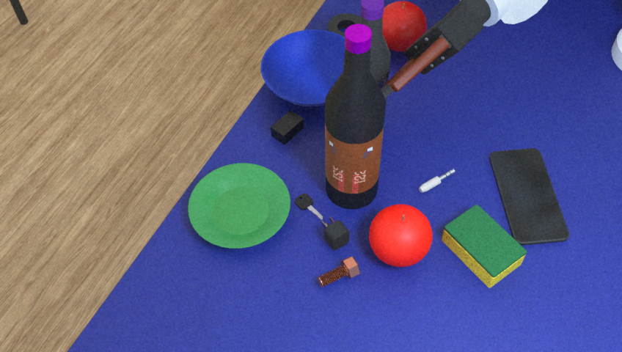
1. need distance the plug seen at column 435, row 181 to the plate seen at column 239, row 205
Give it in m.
0.285 m
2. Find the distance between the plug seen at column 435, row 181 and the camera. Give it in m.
1.009 m
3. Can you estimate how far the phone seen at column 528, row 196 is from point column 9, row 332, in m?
1.339 m
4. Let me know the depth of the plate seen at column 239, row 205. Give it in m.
1.001 m
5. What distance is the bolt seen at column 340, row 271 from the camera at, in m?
0.920 m
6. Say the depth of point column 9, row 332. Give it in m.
1.732 m
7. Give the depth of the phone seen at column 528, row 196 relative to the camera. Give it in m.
0.994 m
